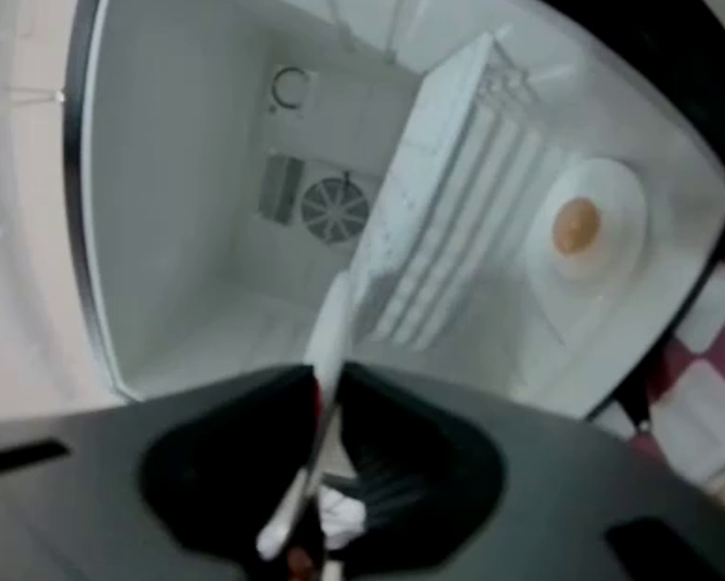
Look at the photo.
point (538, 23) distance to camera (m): 0.08
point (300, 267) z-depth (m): 0.37
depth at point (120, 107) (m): 0.10
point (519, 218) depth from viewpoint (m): 0.33
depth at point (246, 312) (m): 0.37
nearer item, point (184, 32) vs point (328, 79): point (184, 32)
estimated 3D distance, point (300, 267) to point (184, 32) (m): 0.29
